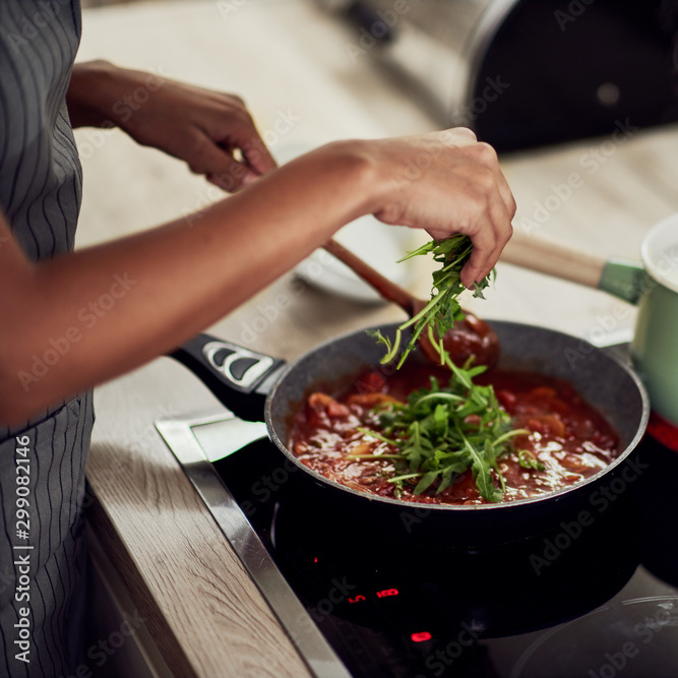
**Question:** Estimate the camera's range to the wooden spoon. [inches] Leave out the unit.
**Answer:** 47.2

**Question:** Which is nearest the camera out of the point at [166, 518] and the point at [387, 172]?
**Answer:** point at [387, 172]

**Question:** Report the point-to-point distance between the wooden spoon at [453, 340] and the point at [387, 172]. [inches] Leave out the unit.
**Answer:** 11.1

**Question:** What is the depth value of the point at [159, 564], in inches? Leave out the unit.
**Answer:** 42.3

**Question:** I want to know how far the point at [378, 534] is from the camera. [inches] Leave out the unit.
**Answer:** 43.1

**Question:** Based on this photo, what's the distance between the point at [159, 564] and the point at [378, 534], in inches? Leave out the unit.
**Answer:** 6.0

